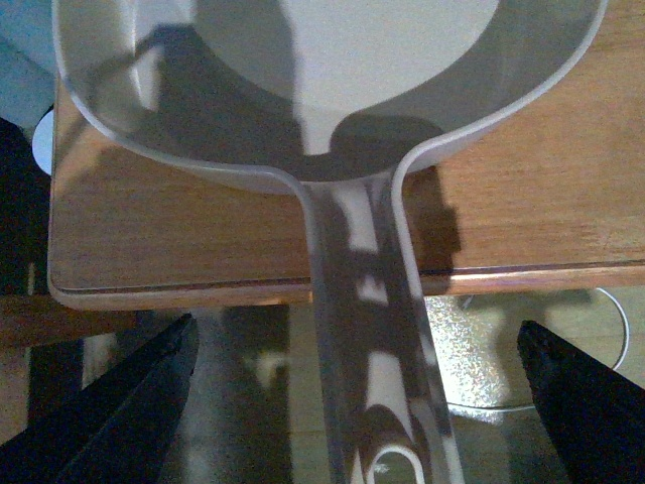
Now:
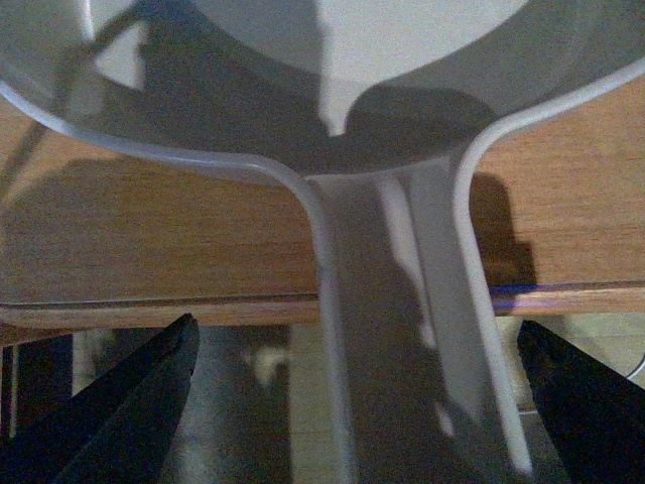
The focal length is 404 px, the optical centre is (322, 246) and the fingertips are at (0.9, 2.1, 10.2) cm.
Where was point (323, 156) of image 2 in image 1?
[315, 168]
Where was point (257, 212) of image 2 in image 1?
[264, 212]
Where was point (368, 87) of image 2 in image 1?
[346, 115]
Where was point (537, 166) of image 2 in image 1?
[476, 179]
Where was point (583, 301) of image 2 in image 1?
[513, 281]
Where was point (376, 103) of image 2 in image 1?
[353, 127]
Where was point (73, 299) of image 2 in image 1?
[120, 285]
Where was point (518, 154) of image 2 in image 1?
[462, 170]
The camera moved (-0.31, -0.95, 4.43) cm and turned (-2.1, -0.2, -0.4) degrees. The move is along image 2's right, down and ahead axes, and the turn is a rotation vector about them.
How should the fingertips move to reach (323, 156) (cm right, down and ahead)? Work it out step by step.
Match in image 1: (315, 168)
Lens distortion: small
With the camera's turn undone = (315, 168) rotated by (2.1, 0.2, 0.4) degrees = (317, 152)
Shift in x = 317 - 323 = -6 px, too small to triangulate
Depth: about 14.4 cm
Right of the camera = (x - centre x) * depth / focal length = (323 - 322) * 14.4 / 404 = 0.0 cm
Down from the camera = (y - centre y) * depth / focal length = (156 - 246) * 14.4 / 404 = -3.2 cm
From the fingertips = (right, down, depth) - fingertips = (0.0, -3.2, 14.4) - (0.9, 2.1, 10.2) = (-0.9, -5.3, 4.2) cm
Would closing now pinch that exact spot? no
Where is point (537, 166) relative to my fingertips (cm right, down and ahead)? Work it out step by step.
Match in image 1: (476, 179)
Lens distortion: small
With the camera's turn undone = (476, 179) rotated by (2.1, 0.2, 0.4) degrees = (479, 165)
Shift in x = 479 - 537 = -58 px
Pixels from centre = 479 - 322 = 157 px
Depth = (focal length * move right - pixels from centre * move ahead) / shift = (404 * (-0.31) - 157 * 4.43) / (-58) = (-125.24 - 695.51) / (-58) = -820.75 / (-58) = 14.2 cm
Right of the camera = (x - centre x) * depth / focal length = (537 - 322) * 14.2 / 404 = 7.6 cm
Down from the camera = (y - centre y) * depth / focal length = (166 - 246) * 14.2 / 404 = -2.8 cm
From the fingertips = (right, down, depth) - fingertips = (7.6, -2.8, 14.2) - (0.9, 2.1, 10.2) = (6.7, -4.9, 4.0) cm
Would closing now pinch that exact spot? no
